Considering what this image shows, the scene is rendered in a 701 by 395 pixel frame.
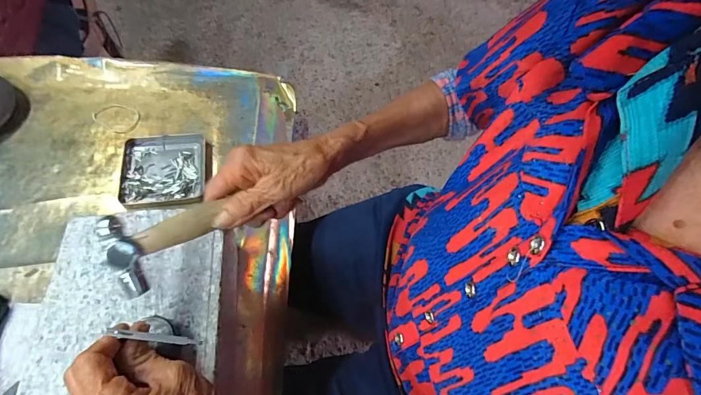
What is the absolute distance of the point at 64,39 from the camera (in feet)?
2.456

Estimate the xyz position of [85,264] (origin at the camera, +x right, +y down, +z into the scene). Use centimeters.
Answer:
(-23.3, 5.9, 32.6)

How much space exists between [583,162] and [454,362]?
0.588 ft

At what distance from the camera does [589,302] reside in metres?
0.184

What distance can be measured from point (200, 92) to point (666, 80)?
1.733 feet

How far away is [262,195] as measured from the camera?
29.1cm

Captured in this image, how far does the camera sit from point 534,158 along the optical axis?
0.763ft

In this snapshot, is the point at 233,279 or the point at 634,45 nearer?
the point at 634,45

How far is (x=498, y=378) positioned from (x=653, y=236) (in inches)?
5.06

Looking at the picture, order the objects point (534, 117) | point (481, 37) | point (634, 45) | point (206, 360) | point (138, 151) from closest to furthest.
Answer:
point (634, 45), point (534, 117), point (206, 360), point (138, 151), point (481, 37)

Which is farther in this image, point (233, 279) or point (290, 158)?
point (233, 279)

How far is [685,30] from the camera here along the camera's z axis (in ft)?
0.487

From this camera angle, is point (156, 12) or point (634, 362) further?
point (156, 12)

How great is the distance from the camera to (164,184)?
1.504ft

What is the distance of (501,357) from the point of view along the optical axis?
0.774 ft

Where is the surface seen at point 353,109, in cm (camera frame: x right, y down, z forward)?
(1.0, -30.2, 127.4)

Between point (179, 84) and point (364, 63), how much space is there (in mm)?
965

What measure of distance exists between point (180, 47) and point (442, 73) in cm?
129.2

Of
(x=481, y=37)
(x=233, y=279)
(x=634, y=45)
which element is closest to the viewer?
(x=634, y=45)

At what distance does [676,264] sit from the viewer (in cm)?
14.3

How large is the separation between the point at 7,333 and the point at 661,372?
0.511m

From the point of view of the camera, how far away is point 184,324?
307mm

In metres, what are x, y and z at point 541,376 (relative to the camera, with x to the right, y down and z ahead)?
(0.108, 0.101, 0.209)
